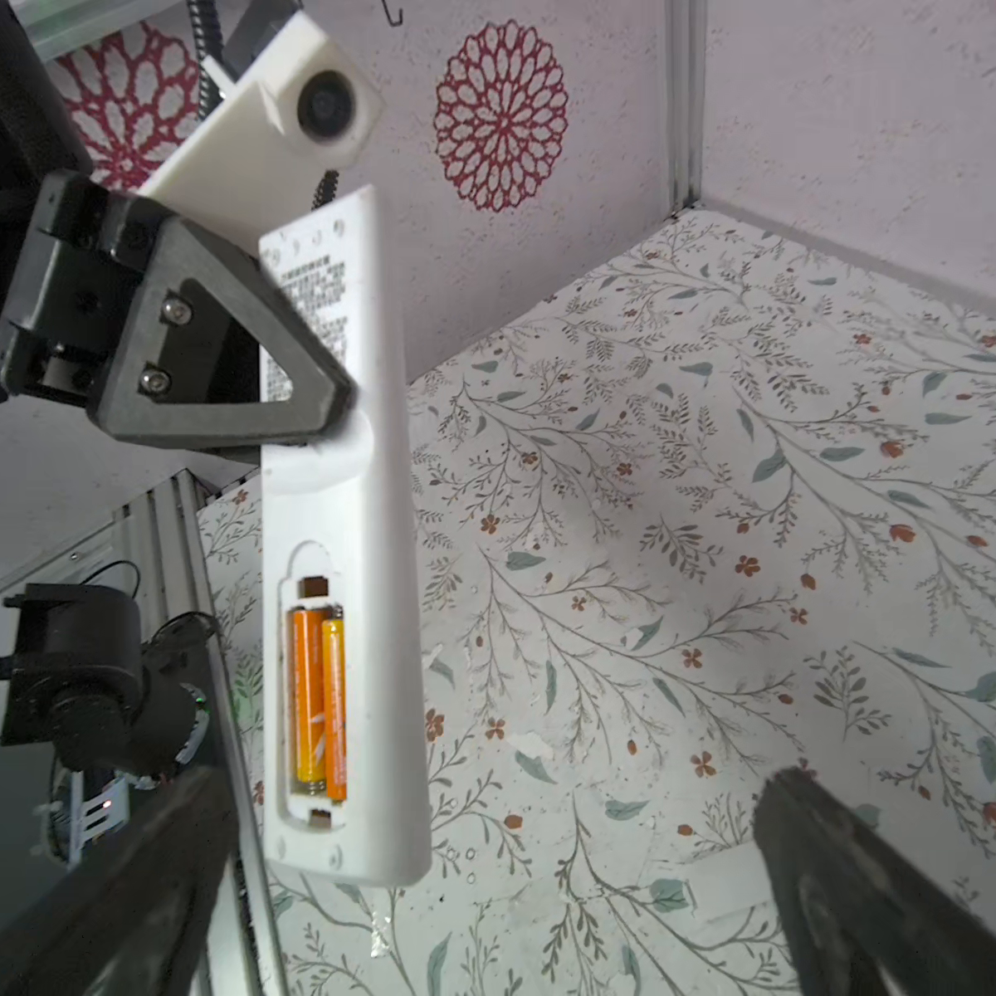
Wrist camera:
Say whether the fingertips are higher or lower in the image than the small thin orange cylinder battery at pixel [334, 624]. Lower
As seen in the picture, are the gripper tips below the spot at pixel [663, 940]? No
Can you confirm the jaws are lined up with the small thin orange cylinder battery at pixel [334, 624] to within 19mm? No
